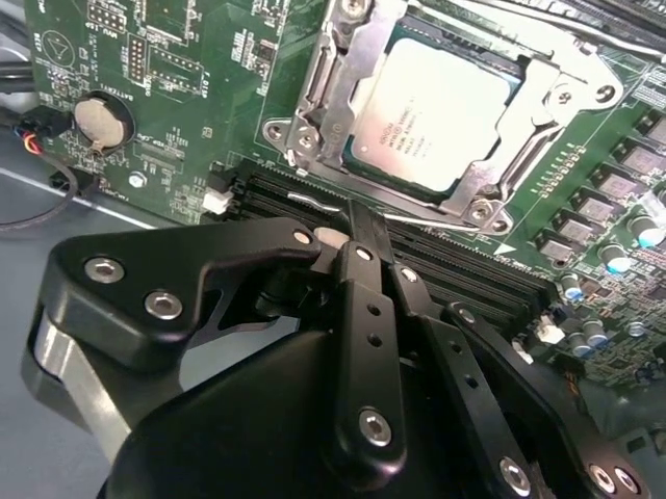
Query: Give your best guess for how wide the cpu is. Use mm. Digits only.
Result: 45
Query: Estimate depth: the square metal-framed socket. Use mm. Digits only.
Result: 146
